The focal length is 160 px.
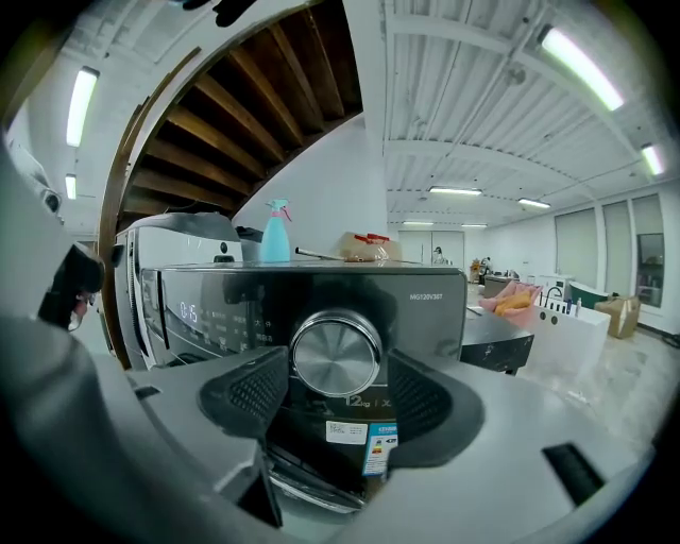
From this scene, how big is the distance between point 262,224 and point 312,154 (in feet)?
3.213

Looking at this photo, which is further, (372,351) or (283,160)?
(283,160)

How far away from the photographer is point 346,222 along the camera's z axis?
1.662m

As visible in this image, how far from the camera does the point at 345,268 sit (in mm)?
117

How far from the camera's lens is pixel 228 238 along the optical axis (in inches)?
27.91

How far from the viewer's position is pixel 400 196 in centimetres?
408.7

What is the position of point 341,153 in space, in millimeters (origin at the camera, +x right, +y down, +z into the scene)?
(24, -1288, 1539)

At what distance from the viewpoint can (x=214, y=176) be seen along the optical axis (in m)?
1.141

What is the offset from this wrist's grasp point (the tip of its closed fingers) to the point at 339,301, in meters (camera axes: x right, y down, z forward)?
(0.007, -0.029, 0.013)

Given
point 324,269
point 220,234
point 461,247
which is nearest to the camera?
point 324,269

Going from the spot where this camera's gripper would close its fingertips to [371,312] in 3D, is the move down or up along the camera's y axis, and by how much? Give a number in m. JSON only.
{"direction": "up", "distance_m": 0.022}

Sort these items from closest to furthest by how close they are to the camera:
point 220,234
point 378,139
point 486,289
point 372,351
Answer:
point 372,351
point 220,234
point 378,139
point 486,289

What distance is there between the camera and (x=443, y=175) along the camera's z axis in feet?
9.281

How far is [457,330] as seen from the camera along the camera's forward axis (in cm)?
10.4

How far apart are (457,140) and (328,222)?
7.906 feet

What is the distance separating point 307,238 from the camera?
1689mm

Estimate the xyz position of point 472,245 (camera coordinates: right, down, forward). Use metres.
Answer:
(4.433, -0.796, 4.404)

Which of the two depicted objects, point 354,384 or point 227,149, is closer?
point 354,384

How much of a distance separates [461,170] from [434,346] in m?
3.987

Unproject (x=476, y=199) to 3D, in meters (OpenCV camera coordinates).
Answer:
(4.041, -2.083, 3.625)

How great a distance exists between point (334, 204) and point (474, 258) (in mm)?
5441

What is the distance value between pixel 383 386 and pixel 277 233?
1.372 feet

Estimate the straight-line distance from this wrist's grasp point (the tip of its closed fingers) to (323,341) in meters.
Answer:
0.005

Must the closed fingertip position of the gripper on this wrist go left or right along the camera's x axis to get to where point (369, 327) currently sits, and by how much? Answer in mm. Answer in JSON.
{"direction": "right", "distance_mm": 27}

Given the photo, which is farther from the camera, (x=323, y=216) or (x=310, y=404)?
(x=323, y=216)

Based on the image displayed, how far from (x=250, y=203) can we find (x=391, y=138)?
7.328 feet

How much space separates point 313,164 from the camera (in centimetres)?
156.4
